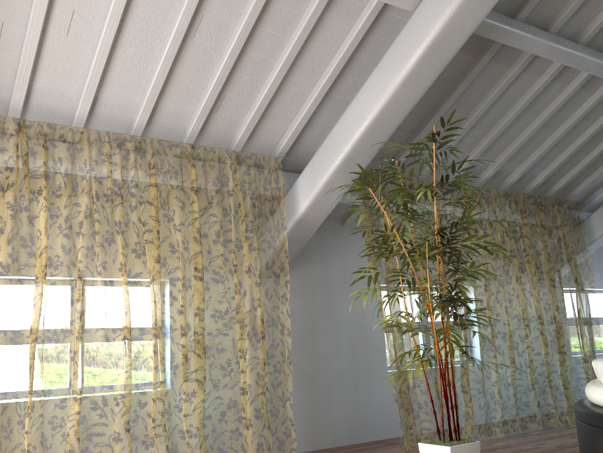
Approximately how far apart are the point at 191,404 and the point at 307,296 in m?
4.68

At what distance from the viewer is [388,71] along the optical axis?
446cm

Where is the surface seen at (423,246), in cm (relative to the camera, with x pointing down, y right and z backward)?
(14, 86, -436)

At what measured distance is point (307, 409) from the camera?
5997 millimetres

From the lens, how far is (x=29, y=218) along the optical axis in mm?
10516

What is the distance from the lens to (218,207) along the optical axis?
36.0 ft

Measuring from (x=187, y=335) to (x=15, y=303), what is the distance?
2.88 metres

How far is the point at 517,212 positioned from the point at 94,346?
25.5 feet

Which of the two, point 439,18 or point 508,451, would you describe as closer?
point 439,18

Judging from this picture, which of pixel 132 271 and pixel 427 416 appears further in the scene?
pixel 132 271

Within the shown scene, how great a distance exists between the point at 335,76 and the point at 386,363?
324 centimetres

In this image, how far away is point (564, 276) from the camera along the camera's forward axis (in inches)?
462

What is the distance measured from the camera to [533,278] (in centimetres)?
1417

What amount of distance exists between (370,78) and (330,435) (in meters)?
3.48

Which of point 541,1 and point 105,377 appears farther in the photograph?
point 105,377

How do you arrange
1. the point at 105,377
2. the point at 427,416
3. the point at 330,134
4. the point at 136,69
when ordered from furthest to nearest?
1. the point at 105,377
2. the point at 427,416
3. the point at 330,134
4. the point at 136,69

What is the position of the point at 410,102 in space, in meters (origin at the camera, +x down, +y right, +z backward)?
(-0.92, 0.80, -4.57)

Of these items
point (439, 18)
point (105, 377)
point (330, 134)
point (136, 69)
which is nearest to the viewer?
point (439, 18)

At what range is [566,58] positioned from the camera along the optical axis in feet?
17.1

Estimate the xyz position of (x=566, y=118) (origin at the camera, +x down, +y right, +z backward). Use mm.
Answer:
(-1114, 2724, -6381)

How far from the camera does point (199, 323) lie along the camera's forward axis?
16671mm

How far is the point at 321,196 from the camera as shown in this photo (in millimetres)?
5202

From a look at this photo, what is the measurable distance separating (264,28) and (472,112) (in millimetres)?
2380
